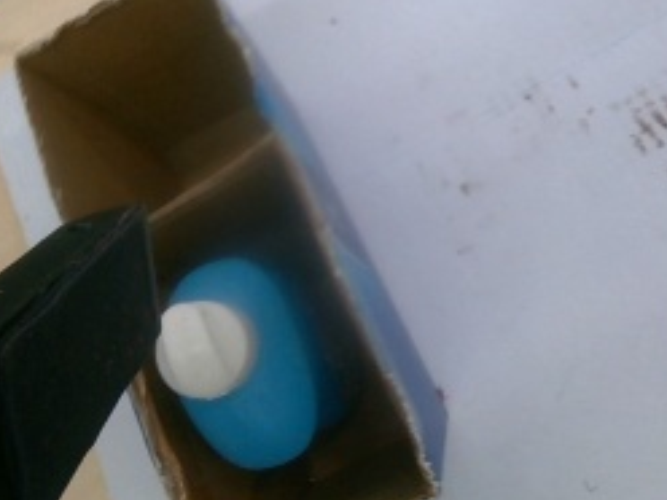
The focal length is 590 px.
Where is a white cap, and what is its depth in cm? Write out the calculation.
Position in the image: (208, 350)
Opposite edges: (205, 302), (205, 399)
Span in the image = 399 − 302 = 97 px
Physical span ≈ 3.5 cm
Distance from the camera = focal length × physical span / span in the image = 590 × 3.5 / 97 = 21.3 cm
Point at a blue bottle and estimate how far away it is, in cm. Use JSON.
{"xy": [254, 385], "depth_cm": 22.1}
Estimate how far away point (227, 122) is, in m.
0.41
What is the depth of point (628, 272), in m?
0.37
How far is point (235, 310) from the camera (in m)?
0.22
